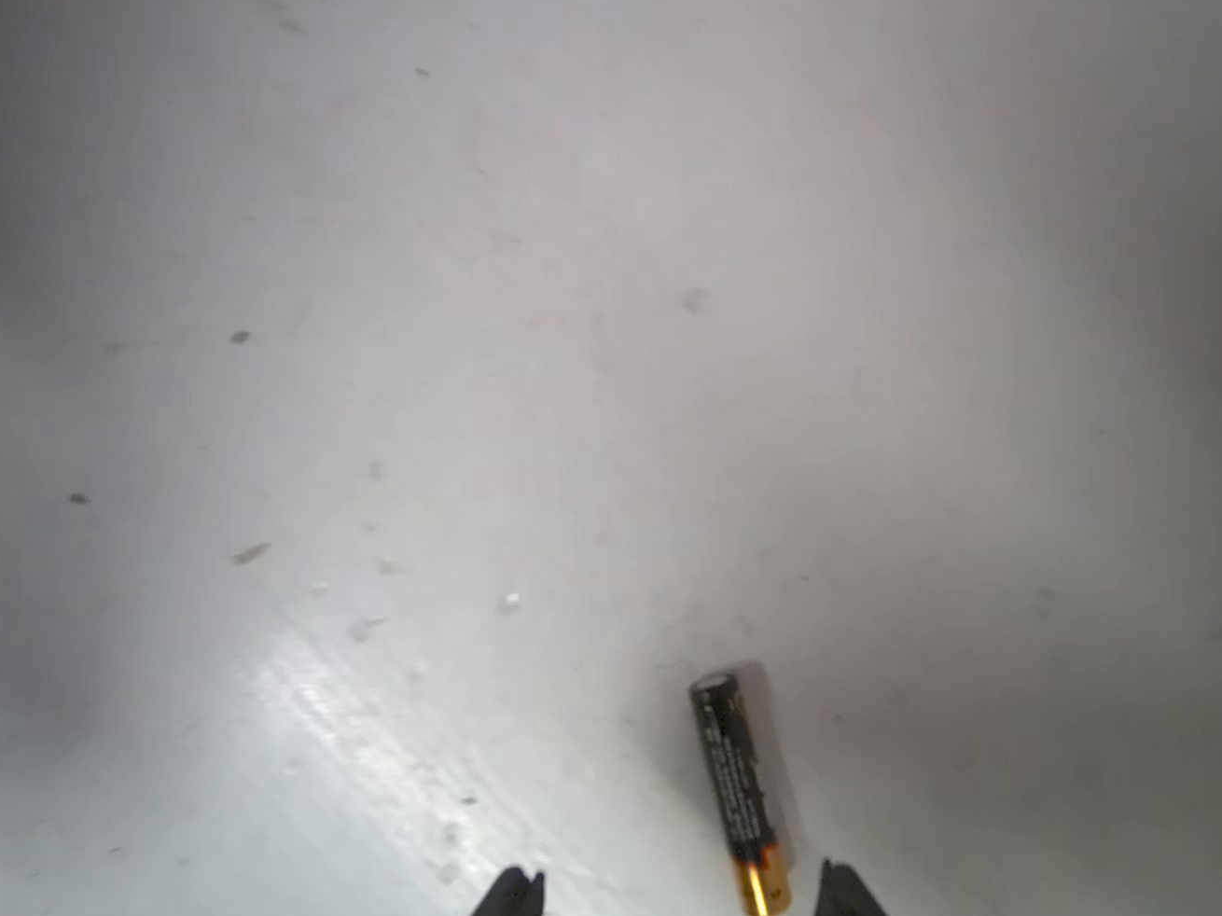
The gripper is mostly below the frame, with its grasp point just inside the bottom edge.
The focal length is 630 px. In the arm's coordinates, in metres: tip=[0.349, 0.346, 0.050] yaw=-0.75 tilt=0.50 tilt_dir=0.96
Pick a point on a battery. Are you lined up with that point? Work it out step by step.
Battery: at (722, 721)
Spot straight below the gripper: (687, 803)
Gap right in the picture ≈ 0.008 m
Gap up in the picture ≈ 0.017 m
Picture right, in the arm's axes = (cos(yaw), sin(yaw)) = (cos(-0.75), sin(-0.75)) = (0.732, -0.682)
Picture up, in the arm's axes = (-sin(yaw), cos(yaw)) = (0.682, 0.732)
Move = gap right * picture right + gap up * picture up = 0.008 * (0.732, -0.682) + 0.017 * (0.682, 0.732) = (0.017, 0.007) m
New position = tip + move = (0.349, 0.346) + (0.017, 0.007) = (0.366, 0.353) m
Distance to move = sqrt(0.017^2 + 0.007^2) = 0.018 m
Lined up (within 0.02 m)? 0.018 < 0.02, so yes
